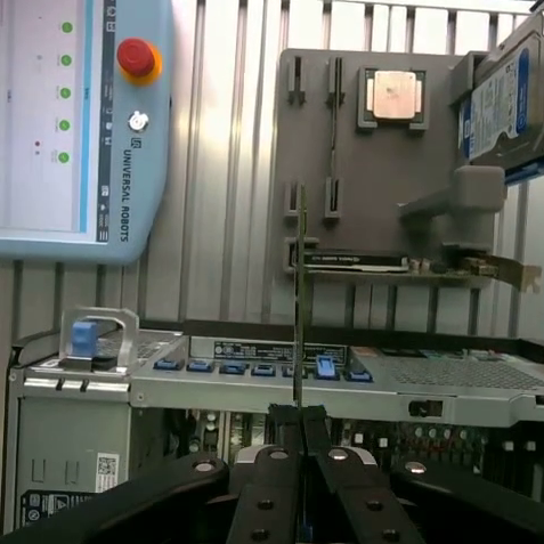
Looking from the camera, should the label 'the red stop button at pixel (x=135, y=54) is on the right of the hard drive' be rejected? yes
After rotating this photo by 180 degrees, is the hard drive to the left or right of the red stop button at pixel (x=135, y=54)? left
